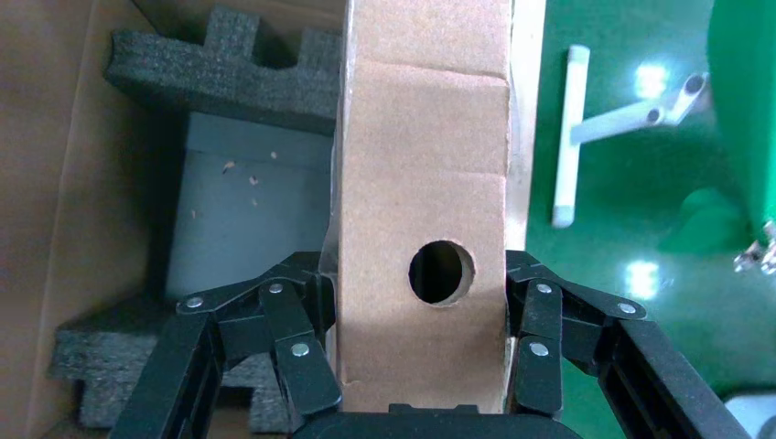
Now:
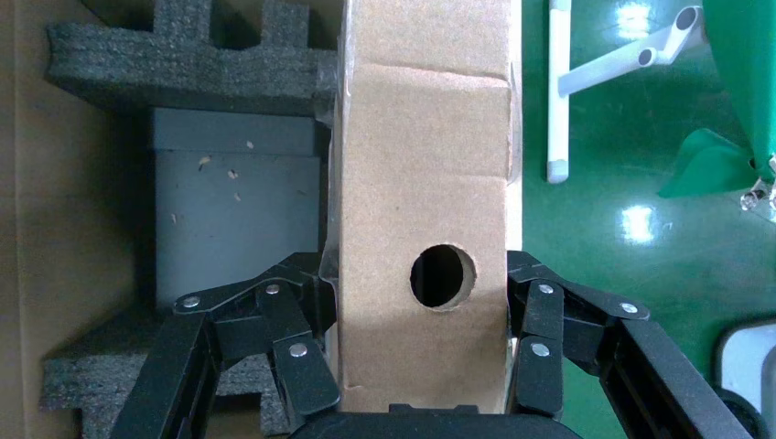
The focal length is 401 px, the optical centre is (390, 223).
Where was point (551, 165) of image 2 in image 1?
[556, 211]
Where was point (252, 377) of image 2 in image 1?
[247, 371]
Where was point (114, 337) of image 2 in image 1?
[124, 318]
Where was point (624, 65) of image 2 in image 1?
[634, 121]
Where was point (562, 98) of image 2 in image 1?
[573, 146]
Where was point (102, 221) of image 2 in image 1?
[129, 210]
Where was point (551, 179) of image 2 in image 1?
[555, 224]
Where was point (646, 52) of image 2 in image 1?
[655, 111]
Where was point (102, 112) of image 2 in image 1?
[144, 110]
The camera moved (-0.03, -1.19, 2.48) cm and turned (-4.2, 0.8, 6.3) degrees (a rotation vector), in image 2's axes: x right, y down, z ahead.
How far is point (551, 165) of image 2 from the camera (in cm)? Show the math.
Same point in image 1: (556, 211)
Lens distortion: small
Corrected for the turn = (556, 211) rotated by (4.2, -0.8, -6.3) degrees = (547, 164)
Parallax in x = 547 − 551 = -4 px, too small to triangulate
Estimated depth ≈ 122.5 cm
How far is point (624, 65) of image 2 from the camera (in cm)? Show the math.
Same point in image 1: (634, 121)
Lens distortion: small
Corrected for the turn = (634, 121) rotated by (4.2, -0.8, -6.3) degrees = (618, 64)
Parallax in x = 618 − 624 = -6 px, too small to triangulate
Estimated depth ≈ 82.3 cm
